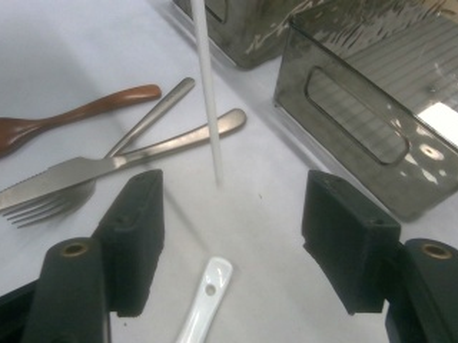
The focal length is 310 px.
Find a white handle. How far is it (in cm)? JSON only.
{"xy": [219, 267], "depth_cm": 19.8}
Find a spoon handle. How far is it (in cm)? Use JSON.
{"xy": [129, 96], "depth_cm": 27.6}
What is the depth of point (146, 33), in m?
0.33
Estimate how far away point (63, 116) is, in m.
0.27
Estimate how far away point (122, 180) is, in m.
0.24
